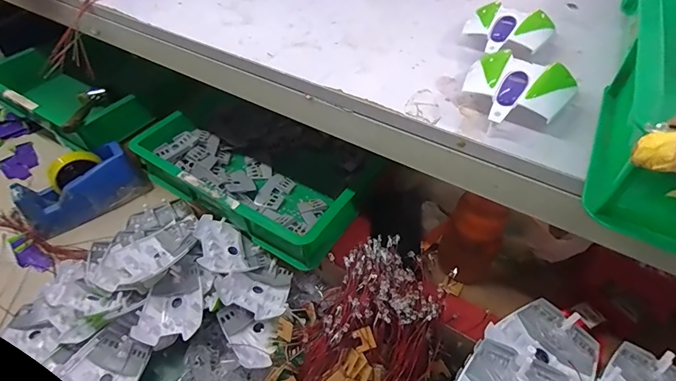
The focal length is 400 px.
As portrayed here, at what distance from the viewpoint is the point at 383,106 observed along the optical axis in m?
0.375

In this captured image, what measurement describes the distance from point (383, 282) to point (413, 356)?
0.094 meters

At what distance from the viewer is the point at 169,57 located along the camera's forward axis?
25.02 inches

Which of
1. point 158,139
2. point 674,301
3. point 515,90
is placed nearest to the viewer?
point 515,90

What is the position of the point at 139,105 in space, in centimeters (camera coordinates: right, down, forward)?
(-40.1, -17.1, 80.5)

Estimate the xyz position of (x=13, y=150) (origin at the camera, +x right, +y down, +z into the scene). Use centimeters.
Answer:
(-74.2, -9.2, 91.4)

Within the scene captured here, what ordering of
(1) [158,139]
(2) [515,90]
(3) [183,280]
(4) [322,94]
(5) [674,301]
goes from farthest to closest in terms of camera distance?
(1) [158,139] > (3) [183,280] > (5) [674,301] > (4) [322,94] > (2) [515,90]

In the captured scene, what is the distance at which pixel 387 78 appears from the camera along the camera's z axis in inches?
15.95

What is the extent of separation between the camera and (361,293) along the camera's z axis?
1.638 feet

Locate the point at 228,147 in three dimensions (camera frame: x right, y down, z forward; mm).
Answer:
(-199, -79, 726)

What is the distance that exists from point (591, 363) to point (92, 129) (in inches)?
34.05

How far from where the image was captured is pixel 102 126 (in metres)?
0.779

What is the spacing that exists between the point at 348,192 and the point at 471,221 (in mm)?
169

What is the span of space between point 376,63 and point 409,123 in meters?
0.098

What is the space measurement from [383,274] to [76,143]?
2.295ft

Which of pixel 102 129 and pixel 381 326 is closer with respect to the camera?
pixel 381 326

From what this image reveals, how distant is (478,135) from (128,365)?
1.791ft

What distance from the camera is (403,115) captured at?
369mm

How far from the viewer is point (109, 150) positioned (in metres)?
0.758

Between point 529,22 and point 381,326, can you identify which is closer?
point 529,22

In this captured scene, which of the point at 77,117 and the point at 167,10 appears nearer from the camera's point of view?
the point at 167,10

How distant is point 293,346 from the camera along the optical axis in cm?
51.6

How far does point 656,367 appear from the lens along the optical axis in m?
0.378
